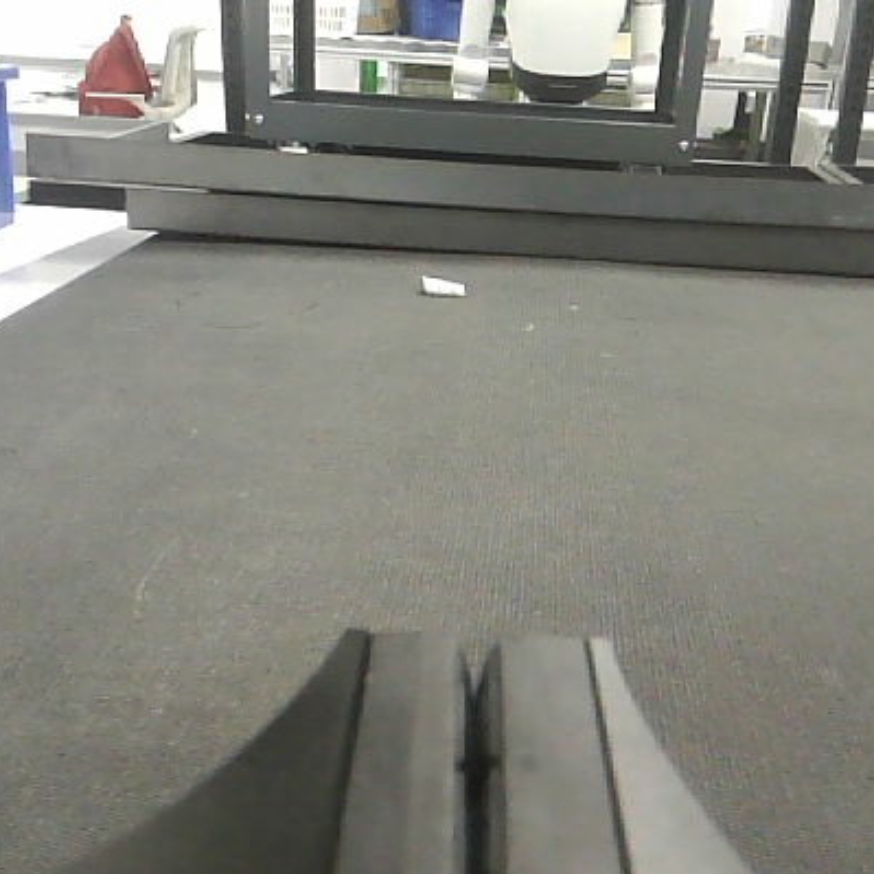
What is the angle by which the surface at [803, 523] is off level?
approximately 0°
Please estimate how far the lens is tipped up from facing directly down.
approximately 69°
